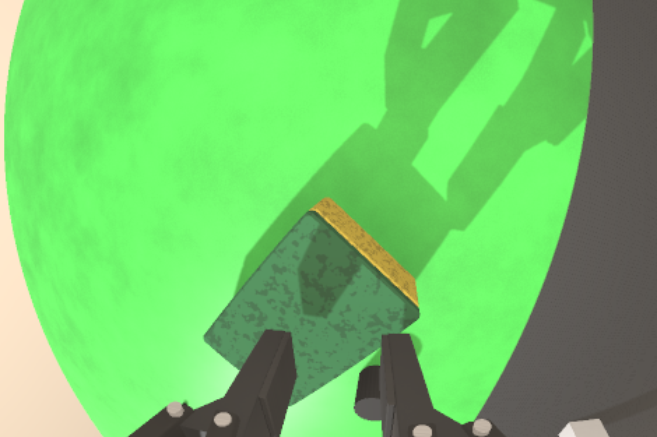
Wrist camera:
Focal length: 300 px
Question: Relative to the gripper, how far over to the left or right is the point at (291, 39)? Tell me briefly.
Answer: 2.4 centimetres to the left to line up with the point at (291, 39).

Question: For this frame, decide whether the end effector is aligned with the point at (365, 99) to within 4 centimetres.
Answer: no

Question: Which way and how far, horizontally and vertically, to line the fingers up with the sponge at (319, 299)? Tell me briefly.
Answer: Just 0.8 centimetres to the left and 1.7 centimetres up.

